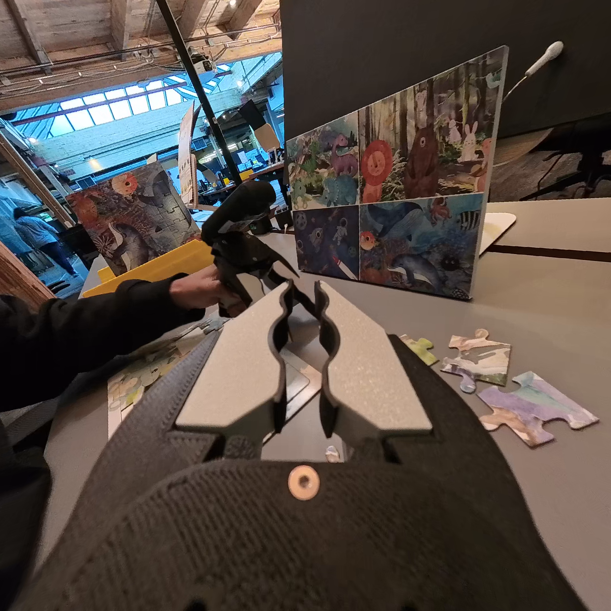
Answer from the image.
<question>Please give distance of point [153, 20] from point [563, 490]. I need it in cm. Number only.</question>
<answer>694.6</answer>
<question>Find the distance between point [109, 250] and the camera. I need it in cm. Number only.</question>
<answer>58.1</answer>
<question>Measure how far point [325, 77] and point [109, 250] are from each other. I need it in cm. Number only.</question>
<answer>55.6</answer>
